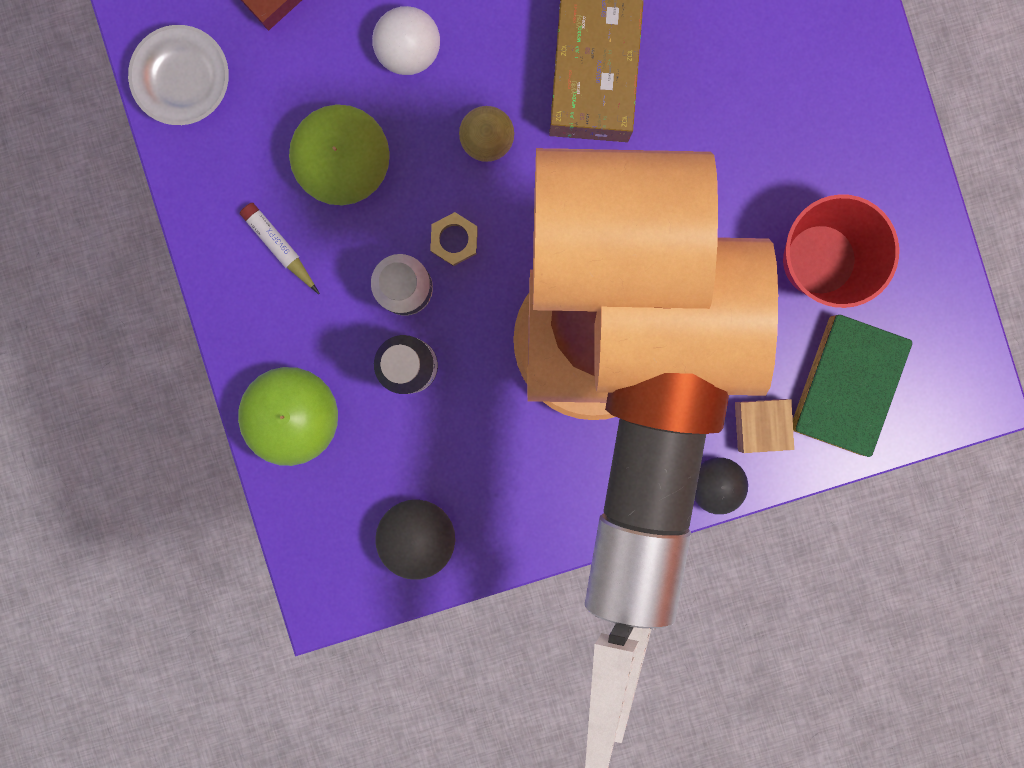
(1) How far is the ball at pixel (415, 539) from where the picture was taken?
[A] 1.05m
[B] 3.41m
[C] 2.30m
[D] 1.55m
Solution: D
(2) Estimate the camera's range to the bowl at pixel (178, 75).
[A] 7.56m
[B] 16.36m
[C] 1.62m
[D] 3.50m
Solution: C
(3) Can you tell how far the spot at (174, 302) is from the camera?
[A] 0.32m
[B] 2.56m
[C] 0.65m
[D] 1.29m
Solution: B
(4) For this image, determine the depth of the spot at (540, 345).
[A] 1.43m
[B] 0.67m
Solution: A
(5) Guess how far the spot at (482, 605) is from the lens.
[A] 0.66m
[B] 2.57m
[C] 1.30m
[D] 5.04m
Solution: B
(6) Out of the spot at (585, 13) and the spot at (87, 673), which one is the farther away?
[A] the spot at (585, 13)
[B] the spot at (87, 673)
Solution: B
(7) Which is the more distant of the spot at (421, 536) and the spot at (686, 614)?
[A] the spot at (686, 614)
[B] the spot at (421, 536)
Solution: A
